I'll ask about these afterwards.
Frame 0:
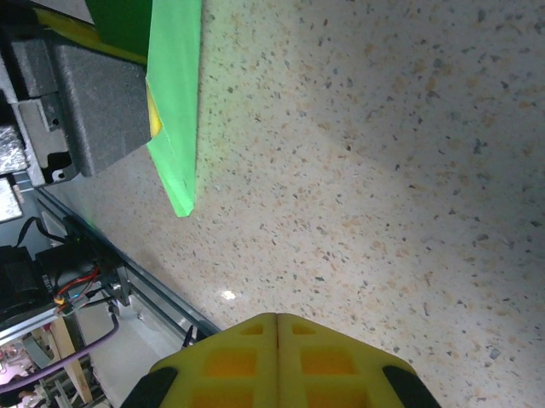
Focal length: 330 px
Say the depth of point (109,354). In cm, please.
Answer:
65.0
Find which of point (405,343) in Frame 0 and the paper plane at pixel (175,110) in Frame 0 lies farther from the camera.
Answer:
paper plane at pixel (175,110) in Frame 0
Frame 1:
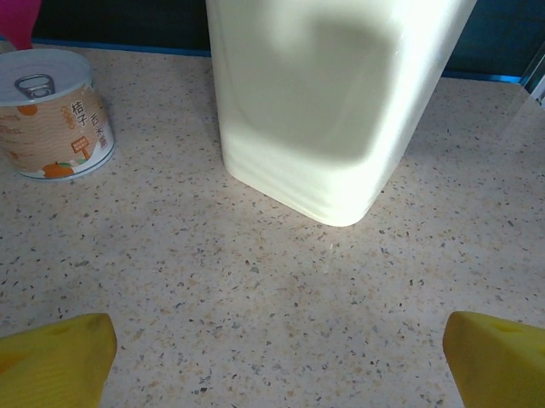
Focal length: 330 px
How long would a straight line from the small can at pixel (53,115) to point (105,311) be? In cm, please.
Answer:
12.5
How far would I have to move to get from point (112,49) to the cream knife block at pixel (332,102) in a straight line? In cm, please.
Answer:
35.4
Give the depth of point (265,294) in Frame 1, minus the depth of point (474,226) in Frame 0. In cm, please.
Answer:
7.5
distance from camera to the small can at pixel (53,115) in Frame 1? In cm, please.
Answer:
20.3
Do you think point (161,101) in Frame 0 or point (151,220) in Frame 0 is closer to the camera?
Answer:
point (161,101) in Frame 0
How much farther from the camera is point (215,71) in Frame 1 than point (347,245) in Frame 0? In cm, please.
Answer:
3.8
